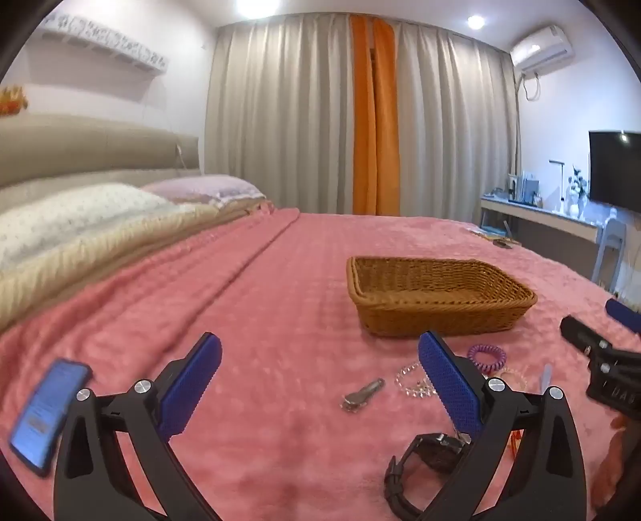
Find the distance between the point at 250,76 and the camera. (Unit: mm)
1739 mm
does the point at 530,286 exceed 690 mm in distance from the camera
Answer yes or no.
No
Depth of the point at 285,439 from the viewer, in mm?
159 mm
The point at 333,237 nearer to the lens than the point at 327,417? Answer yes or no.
No
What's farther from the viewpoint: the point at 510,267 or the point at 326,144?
The point at 326,144
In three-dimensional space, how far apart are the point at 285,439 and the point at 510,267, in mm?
724 mm
